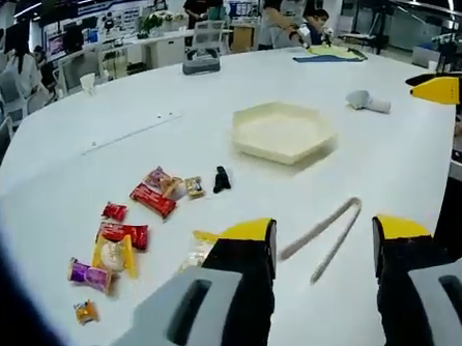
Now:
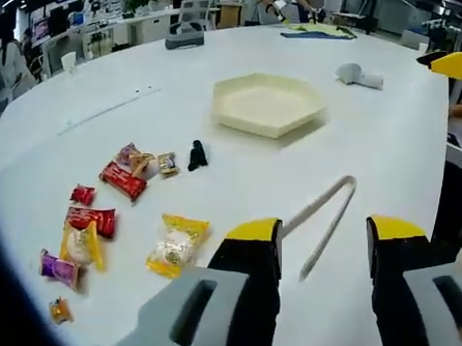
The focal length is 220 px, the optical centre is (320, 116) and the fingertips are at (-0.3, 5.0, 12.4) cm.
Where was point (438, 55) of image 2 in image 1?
[423, 79]
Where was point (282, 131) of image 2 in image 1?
[296, 157]
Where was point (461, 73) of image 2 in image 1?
[441, 97]
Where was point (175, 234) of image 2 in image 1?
[205, 246]
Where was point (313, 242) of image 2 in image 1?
[322, 254]
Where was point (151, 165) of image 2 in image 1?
[179, 187]
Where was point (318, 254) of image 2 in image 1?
[326, 263]
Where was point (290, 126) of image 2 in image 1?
[304, 153]
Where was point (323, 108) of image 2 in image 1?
[334, 135]
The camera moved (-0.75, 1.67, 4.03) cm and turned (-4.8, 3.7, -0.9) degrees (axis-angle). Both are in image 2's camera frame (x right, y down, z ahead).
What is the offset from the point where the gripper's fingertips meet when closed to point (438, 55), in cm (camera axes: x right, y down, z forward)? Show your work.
In image 1: (423, 79)
Lens distortion: too large to triangulate
Estimated depth ≈ 19.4 cm
Right of the camera ≈ 12.0 cm
Down from the camera ≈ -6.2 cm
From the fingertips = (right, down, depth) - fingertips = (12.0, -6.2, 19.4) - (-0.3, 5.0, 12.4) = (12.3, -11.2, 7.0) cm
Between the fingers? no
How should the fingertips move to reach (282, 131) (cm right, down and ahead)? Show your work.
In image 1: (296, 157)
Lens distortion: small
Without the rotation = (296, 157) rotated by (4.8, -3.7, 0.9) degrees = (281, 138)
Parallax in y = 138 - 131 = 7 px, too small to triangulate
Estimated depth ≈ 31.4 cm
Right of the camera ≈ -5.6 cm
Down from the camera ≈ 2.1 cm
From the fingertips = (right, down, depth) - fingertips = (-5.6, 2.1, 31.4) - (-0.3, 5.0, 12.4) = (-5.3, -2.9, 19.0) cm
Between the fingers? no
